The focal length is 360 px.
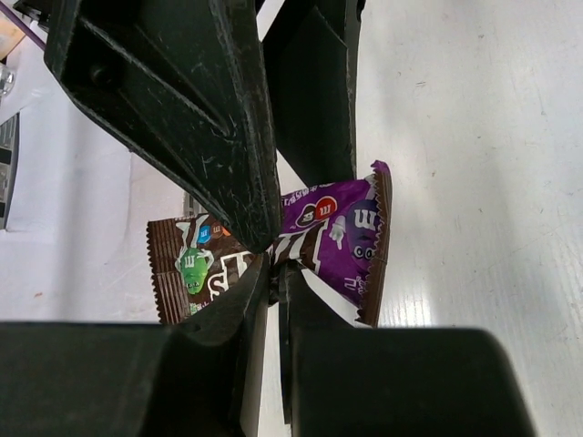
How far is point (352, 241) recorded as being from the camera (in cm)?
12.6

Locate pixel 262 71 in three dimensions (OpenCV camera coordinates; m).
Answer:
(-0.008, -0.041, 0.096)

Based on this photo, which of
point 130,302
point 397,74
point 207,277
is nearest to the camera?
point 207,277

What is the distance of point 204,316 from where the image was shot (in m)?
0.083

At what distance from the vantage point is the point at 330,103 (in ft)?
0.463

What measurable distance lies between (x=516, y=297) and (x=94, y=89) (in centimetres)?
22.3

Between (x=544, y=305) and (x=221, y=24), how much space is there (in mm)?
207

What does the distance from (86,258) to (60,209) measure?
125mm

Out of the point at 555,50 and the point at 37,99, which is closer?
the point at 555,50

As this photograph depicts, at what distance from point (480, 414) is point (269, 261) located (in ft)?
0.357

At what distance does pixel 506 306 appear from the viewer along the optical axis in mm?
200

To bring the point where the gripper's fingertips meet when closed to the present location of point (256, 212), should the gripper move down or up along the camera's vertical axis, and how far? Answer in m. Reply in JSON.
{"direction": "up", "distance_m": 0.020}

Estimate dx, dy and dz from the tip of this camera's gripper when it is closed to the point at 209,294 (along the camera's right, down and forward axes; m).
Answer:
(-0.030, 0.014, 0.007)

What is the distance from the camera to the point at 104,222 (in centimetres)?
46.3

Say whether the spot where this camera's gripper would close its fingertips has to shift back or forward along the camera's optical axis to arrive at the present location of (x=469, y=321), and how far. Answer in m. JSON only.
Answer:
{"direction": "forward", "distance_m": 0.059}

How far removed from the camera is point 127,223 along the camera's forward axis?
1.410 ft

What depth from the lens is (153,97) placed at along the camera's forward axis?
11.0 centimetres

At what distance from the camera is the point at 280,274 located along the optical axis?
0.132 meters

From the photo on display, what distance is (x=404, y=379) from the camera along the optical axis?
1.19 inches

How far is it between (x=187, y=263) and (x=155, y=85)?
84mm

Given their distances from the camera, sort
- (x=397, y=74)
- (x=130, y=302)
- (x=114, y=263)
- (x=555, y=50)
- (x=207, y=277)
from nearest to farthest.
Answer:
(x=207, y=277)
(x=555, y=50)
(x=397, y=74)
(x=130, y=302)
(x=114, y=263)

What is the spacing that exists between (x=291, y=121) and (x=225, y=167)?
5.9 centimetres

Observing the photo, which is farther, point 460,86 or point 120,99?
point 460,86

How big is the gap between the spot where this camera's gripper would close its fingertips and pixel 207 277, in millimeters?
33

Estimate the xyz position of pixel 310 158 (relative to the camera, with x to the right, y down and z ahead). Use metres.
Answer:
(0.008, -0.028, 0.152)

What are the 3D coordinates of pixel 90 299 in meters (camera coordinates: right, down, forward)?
(-0.254, 0.096, 0.446)

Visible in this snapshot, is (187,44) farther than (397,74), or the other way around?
(397,74)
